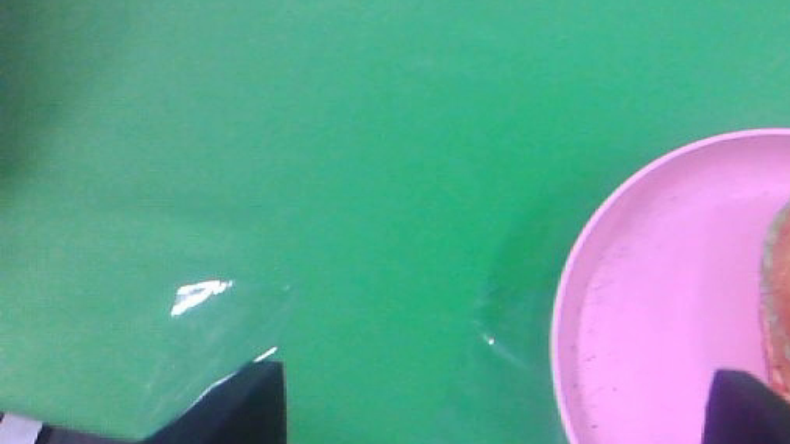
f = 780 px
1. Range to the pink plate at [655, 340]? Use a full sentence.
The pink plate at [655, 340] appears at a camera distance of 34.0 centimetres.
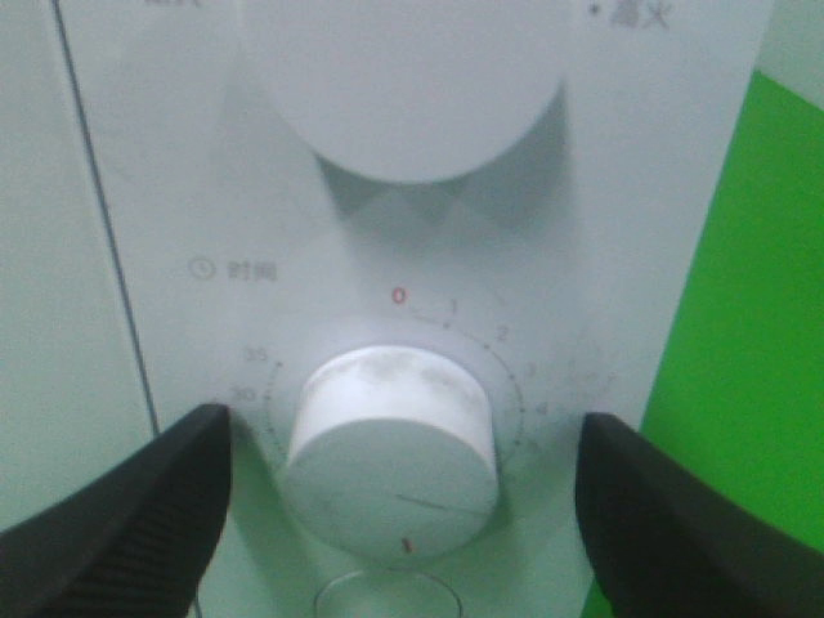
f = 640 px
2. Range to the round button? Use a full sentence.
The round button appears at a camera distance of 15.1 centimetres.
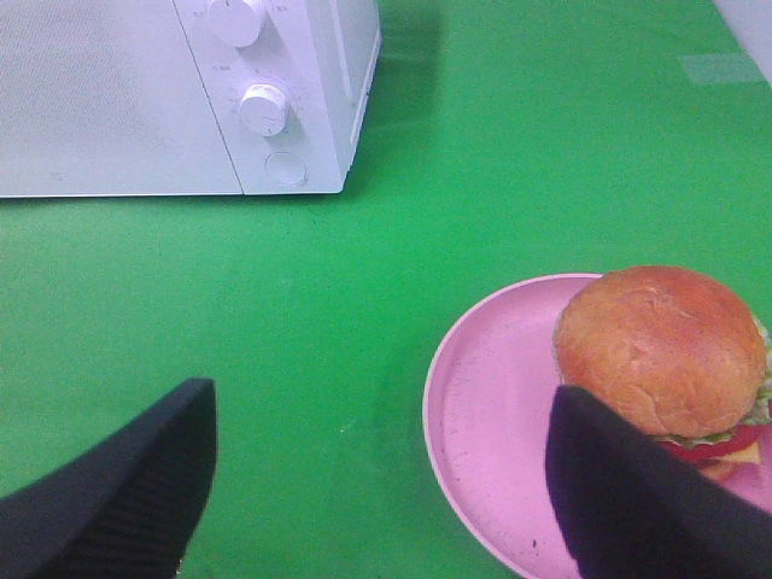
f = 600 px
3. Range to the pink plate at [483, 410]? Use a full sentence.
The pink plate appears at a camera distance of 38.6 centimetres.
